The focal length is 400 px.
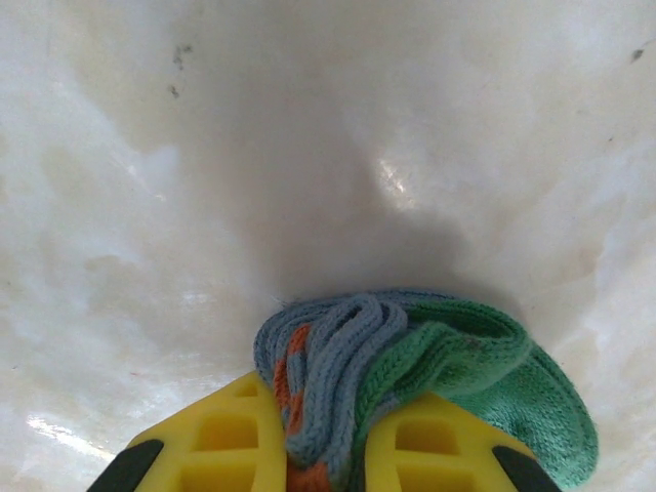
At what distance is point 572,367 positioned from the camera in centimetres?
12.5

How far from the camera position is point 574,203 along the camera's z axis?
3.52 inches

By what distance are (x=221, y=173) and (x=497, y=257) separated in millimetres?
66

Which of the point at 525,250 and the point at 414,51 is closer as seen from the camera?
the point at 414,51

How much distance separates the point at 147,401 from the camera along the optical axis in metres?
0.11

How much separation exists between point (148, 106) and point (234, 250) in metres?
0.03

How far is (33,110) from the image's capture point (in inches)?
2.59

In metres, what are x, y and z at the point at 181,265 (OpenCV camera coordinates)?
(-0.030, 0.004, 0.087)

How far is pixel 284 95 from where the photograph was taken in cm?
6.9

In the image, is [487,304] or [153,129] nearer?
[153,129]

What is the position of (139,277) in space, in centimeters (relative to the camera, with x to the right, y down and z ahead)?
(-3.9, 0.6, 8.7)

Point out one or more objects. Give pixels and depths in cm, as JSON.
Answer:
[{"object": "blue-grey sock", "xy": [349, 354], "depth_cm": 7.6}]

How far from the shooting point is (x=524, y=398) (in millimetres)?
101

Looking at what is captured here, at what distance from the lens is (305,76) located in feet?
0.22

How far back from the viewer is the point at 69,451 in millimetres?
120

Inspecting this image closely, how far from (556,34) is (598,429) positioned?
147 millimetres

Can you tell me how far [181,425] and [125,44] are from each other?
0.06 meters
